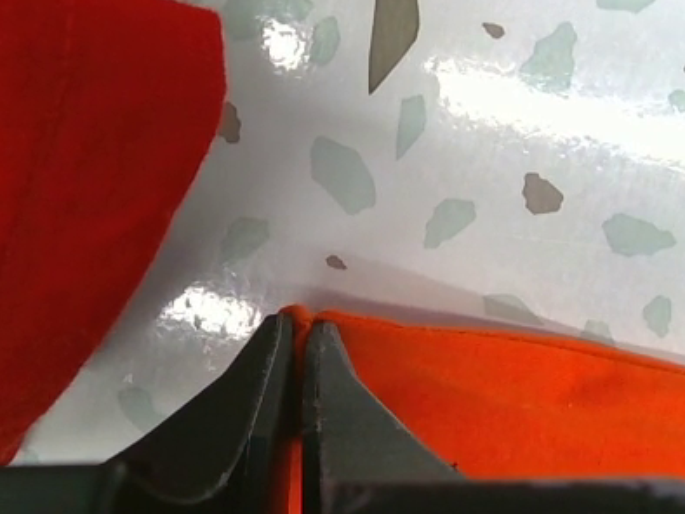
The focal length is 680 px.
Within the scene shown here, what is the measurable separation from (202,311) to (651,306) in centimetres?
11.1

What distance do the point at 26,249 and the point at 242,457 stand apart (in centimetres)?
3.4

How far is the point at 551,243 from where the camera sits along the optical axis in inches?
6.45

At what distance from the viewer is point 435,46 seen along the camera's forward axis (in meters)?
0.156

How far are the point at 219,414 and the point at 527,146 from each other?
10.2 centimetres

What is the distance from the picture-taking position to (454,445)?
0.551ft

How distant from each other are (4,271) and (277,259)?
95 millimetres

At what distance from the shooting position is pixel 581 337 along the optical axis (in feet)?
0.550

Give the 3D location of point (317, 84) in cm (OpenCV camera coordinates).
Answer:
(-0.6, -4.1, 16.0)

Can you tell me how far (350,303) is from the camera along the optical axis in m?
0.170

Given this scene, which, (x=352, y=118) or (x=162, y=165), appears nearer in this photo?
(x=162, y=165)

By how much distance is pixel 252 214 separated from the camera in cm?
16.7

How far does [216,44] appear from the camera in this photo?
0.066 meters

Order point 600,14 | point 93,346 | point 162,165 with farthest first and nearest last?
point 600,14, point 93,346, point 162,165

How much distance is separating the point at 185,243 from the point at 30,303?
0.292 ft

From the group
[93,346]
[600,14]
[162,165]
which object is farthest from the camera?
[600,14]

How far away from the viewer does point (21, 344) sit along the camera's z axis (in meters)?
0.085

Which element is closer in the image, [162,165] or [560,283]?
[162,165]

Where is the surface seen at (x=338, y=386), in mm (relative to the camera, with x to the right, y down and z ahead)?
(-1, 19, 102)

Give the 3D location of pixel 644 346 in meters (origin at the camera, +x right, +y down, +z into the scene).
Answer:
(0.074, 0.022, 0.167)

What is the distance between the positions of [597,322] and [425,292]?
4.3cm

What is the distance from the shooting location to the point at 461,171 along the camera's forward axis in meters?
0.162

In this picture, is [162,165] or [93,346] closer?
[162,165]
